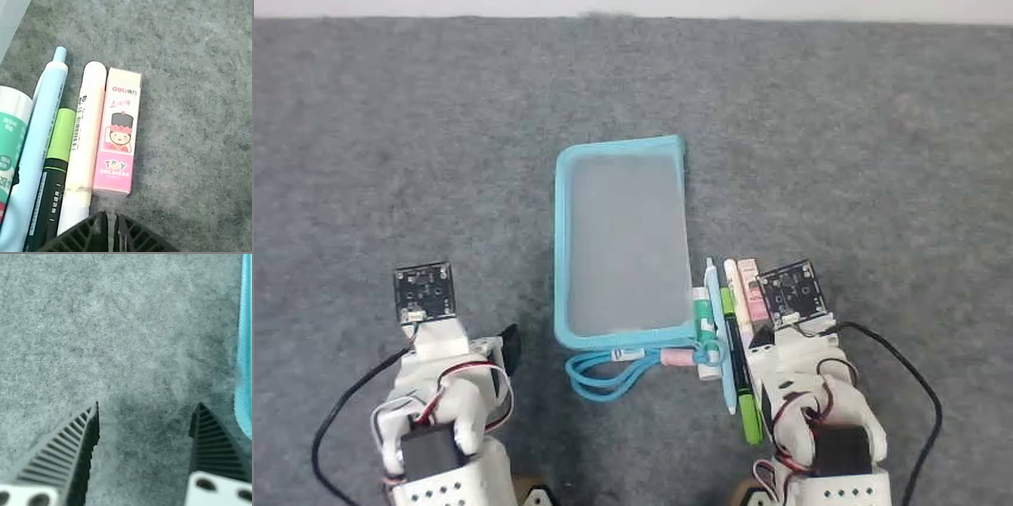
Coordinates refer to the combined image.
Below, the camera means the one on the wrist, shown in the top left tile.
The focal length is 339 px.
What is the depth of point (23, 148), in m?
0.15
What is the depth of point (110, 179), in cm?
14.6
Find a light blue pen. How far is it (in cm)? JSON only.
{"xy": [40, 139], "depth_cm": 14.9}
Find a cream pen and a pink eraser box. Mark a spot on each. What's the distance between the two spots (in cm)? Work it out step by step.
Cream pen: pixel (83, 139), depth ≈ 15.0 cm
Pink eraser box: pixel (118, 143), depth ≈ 15.0 cm
Difference across the image ≈ 1.6 cm
Depth difference = 15.0 - 15.0 = 0.0 cm
Total distance = √(difference across the image² + depth difference²) = √(1.6² + 0.0²) = 1.6 cm
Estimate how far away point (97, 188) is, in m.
0.14
